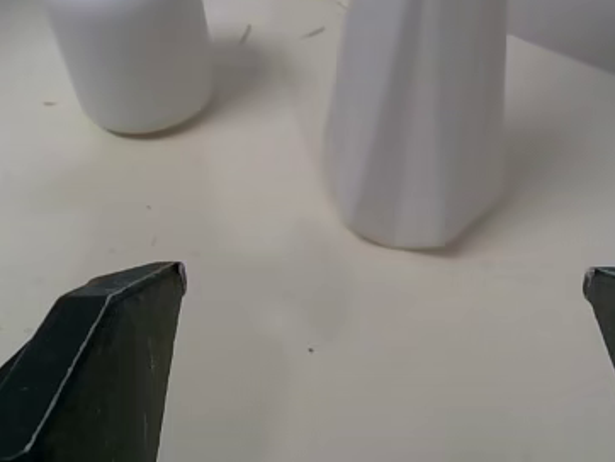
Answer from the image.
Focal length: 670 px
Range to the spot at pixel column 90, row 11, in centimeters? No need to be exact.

29

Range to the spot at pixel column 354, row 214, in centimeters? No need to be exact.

28

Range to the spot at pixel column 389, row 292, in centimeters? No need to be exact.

28

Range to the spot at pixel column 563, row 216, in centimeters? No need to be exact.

30

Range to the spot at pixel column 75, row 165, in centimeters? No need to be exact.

33

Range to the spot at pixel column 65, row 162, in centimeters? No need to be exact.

33

